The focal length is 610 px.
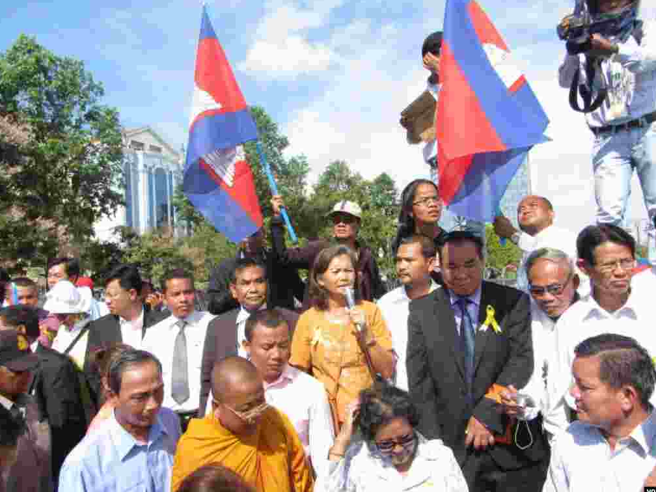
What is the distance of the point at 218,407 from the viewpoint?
2.70 metres

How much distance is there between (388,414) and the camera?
2785 mm

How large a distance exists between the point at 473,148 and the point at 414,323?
1.21 meters

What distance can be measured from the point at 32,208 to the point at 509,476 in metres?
23.8

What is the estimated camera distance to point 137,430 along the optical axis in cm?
291

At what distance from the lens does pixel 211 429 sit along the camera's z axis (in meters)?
2.66

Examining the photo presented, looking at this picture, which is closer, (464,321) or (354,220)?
(464,321)

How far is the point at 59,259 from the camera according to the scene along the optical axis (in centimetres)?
651

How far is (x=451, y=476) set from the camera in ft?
8.90

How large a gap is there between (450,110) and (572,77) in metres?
1.07

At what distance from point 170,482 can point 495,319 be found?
6.07 ft

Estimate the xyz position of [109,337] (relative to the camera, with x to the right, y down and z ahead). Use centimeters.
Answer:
(-169, 71, 468)

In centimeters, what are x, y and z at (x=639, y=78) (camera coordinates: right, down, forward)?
(209, -113, 408)

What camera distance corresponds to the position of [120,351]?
3.35 meters

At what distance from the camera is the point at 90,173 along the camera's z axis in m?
31.4

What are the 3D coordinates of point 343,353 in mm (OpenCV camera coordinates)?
(89, 628, 3538)

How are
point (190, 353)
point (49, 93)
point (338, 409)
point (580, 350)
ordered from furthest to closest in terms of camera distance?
1. point (49, 93)
2. point (190, 353)
3. point (338, 409)
4. point (580, 350)

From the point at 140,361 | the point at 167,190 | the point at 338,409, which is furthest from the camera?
the point at 167,190

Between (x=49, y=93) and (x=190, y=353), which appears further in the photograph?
(x=49, y=93)

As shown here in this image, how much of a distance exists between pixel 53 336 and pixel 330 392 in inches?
125

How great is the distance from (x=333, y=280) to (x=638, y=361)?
1891 millimetres

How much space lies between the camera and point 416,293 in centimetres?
402
